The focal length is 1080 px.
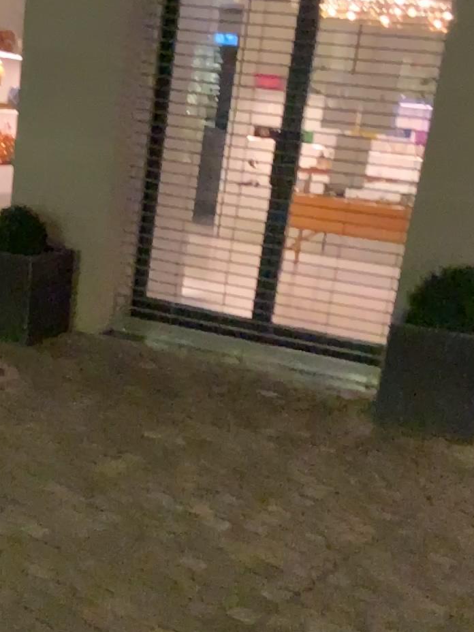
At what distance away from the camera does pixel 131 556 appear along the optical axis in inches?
134

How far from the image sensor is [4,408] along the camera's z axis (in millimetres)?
4631

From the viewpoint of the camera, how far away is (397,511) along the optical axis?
13.6ft

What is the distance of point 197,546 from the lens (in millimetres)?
3542

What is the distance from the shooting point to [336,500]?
4.15 metres
